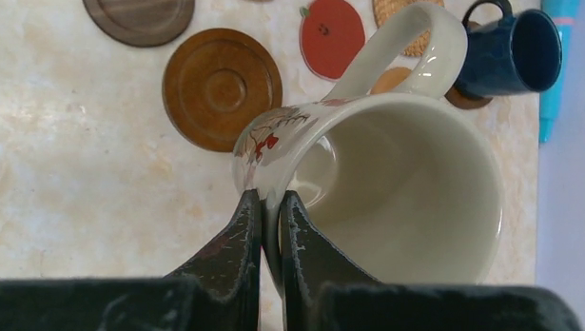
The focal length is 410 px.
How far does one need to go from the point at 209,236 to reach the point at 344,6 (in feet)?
0.88

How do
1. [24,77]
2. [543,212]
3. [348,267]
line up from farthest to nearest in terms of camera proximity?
1. [543,212]
2. [24,77]
3. [348,267]

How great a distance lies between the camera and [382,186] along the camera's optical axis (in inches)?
7.77

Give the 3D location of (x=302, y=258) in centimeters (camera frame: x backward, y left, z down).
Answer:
(-8.9, -0.2, 2.0)

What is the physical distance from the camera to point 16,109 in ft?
0.97

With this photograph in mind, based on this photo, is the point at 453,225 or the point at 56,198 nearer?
the point at 453,225

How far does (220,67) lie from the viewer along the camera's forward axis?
35.9 centimetres

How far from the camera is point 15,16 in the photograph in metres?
0.29

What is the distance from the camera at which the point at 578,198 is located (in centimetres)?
57.3

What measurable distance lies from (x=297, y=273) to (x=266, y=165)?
7.4cm

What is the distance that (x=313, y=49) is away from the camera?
1.342ft

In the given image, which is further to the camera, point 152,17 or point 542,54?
point 542,54

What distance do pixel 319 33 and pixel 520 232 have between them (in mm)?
403

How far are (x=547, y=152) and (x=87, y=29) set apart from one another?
24.38 inches

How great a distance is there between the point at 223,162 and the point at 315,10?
0.587ft

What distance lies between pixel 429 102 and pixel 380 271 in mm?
82

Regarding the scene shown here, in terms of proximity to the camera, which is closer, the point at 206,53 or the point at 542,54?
the point at 206,53

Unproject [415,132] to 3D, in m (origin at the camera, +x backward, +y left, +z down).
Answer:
(-0.164, -0.049, -0.013)

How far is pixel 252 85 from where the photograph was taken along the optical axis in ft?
1.23

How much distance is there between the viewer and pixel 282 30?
394mm

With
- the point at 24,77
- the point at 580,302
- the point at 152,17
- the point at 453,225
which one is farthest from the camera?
the point at 580,302

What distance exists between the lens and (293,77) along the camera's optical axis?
40.2 centimetres

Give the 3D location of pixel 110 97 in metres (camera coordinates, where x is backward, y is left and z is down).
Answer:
(-0.326, 0.146, -0.055)
